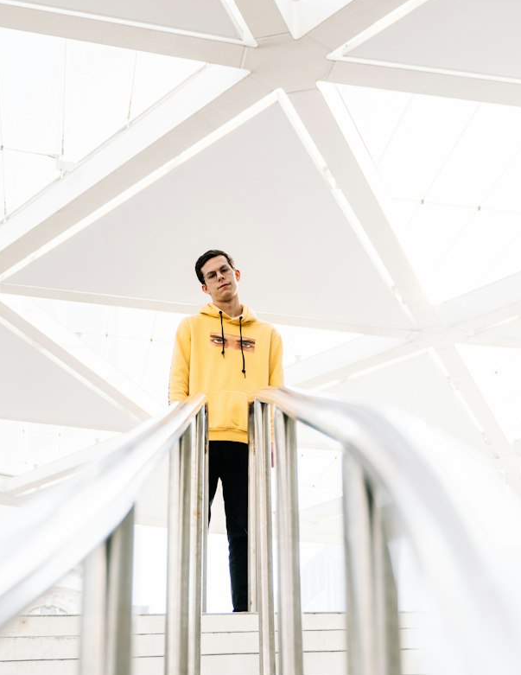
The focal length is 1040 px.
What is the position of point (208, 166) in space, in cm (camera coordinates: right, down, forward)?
(-55, -181, 1110)

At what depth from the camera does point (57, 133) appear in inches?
452

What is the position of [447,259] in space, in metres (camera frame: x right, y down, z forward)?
(2.43, -1.00, 13.64)

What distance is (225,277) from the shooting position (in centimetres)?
536

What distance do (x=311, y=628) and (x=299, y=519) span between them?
150 cm

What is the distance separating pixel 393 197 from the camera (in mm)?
12125

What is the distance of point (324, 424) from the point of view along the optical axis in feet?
5.17

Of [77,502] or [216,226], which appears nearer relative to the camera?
[77,502]

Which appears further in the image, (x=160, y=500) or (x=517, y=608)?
(x=160, y=500)

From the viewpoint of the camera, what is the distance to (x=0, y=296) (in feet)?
48.1

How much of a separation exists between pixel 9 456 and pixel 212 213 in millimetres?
13117

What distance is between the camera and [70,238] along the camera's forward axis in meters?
12.7

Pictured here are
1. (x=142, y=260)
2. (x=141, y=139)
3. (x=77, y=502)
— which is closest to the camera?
(x=77, y=502)

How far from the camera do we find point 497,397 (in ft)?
57.2

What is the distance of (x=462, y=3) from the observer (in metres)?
8.49

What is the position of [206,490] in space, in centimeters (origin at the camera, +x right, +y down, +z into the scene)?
(-24, 69, 466)

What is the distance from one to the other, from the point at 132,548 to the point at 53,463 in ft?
75.3

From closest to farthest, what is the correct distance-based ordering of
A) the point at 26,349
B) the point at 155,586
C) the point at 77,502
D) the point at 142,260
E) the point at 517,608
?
the point at 517,608 → the point at 77,502 → the point at 155,586 → the point at 142,260 → the point at 26,349

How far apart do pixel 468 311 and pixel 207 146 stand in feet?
16.6

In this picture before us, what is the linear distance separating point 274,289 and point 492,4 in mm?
5873

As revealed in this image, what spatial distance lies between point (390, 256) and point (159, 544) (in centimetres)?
985

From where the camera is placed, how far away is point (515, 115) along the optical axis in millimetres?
11196
